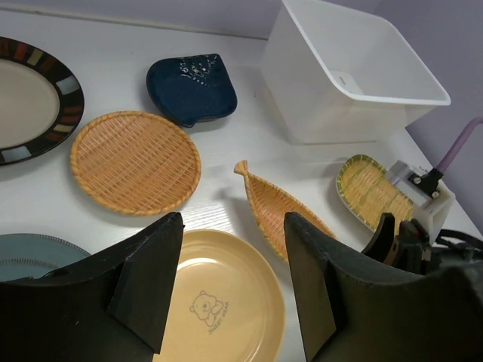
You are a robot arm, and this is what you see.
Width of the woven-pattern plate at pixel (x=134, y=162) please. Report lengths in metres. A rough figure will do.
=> 0.17 m
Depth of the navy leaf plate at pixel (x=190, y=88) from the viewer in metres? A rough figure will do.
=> 0.53 m
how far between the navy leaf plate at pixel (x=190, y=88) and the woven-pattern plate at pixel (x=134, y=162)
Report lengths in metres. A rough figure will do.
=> 0.19 m
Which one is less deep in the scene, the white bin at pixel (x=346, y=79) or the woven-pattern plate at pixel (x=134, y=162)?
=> the woven-pattern plate
